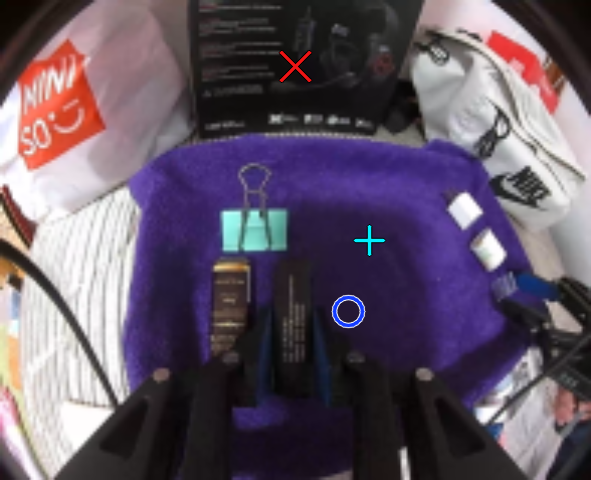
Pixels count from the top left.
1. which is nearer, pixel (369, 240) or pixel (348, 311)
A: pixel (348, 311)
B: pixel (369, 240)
A
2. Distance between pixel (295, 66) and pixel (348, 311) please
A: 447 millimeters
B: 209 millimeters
B
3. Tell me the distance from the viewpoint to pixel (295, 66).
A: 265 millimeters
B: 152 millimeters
B
